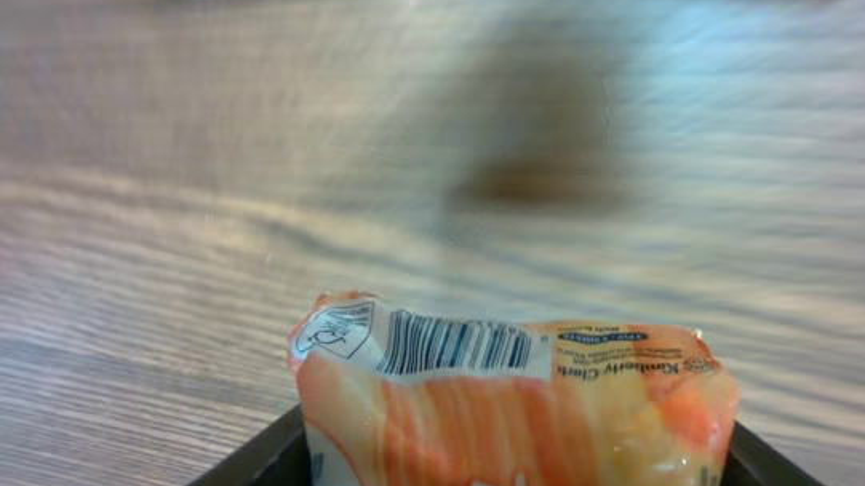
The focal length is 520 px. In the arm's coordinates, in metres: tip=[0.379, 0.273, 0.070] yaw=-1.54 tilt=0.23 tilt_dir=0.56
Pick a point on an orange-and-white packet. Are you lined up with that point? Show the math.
Orange-and-white packet: at (528, 419)
Where the gripper would land: (535, 281)
Gap right in the picture ≈ 0.007 m
Gap up in the picture ≈ 0.018 m (measured parallel to the ground, though from here the point appears below the landing spot)
Picture right, in the arm's axes = (cos(yaw), sin(yaw)) = (cos(-1.54), sin(-1.54)) = (0.031, -1.000)
Picture up, in the arm's axes = (-sin(yaw), cos(yaw)) = (1.000, 0.031)
Move = gap right * picture right + gap up * picture up = 0.007 * (0.031, -1.000) + 0.018 * (1.000, 0.031) = (0.018, -0.006) m
New position = tip + move = (0.379, 0.273) + (0.018, -0.006) = (0.397, 0.267) m
Distance to move = sqrt(0.018^2 + (-0.006)^2) = 0.019 m
Lined up (within 0.02 m)? 0.019 < 0.02, so yes
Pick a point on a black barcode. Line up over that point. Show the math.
Black barcode: at (459, 346)
Where the gripper would land: (535, 281)
Gap right in the picture ≈ -0.003 m
Gap up in the picture ≈ 0.024 m (measured parallel to the ground, though from here the point appears below the landing spot)
Picture right, in the arm's axes = (cos(yaw), sin(yaw)) = (cos(-1.54), sin(-1.54)) = (0.031, -1.000)
Picture up, in the arm's axes = (-sin(yaw), cos(yaw)) = (1.000, 0.031)
Move = gap right * picture right + gap up * picture up = -0.003 * (0.031, -1.000) + 0.024 * (1.000, 0.031) = (0.024, 0.004) m
New position = tip + move = (0.379, 0.273) + (0.024, 0.004) = (0.403, 0.277) m
Distance to move = sqrt(0.024^2 + 0.004^2) = 0.024 m
Lined up before the move (within 0.02 m)? 0.024 >= 0.02, so no
